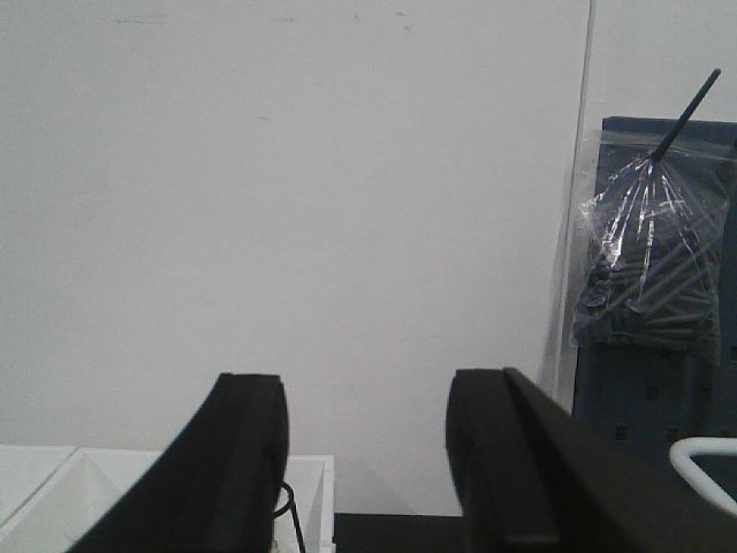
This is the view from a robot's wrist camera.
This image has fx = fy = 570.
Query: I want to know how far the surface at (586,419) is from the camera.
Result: 0.756 m
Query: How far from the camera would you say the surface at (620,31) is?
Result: 0.709 m
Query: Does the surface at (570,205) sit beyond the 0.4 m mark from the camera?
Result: Yes
